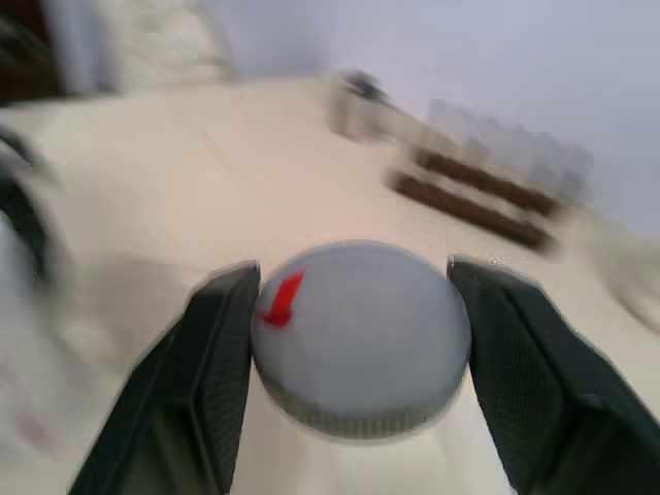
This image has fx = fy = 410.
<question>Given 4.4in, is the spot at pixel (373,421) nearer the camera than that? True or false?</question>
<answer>True</answer>
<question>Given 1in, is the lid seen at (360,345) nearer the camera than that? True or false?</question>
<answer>False</answer>
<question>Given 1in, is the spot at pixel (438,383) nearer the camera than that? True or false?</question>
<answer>False</answer>
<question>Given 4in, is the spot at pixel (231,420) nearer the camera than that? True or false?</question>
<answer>True</answer>
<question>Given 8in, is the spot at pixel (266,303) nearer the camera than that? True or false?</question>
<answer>True</answer>
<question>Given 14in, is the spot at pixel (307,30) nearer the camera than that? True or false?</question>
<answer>False</answer>
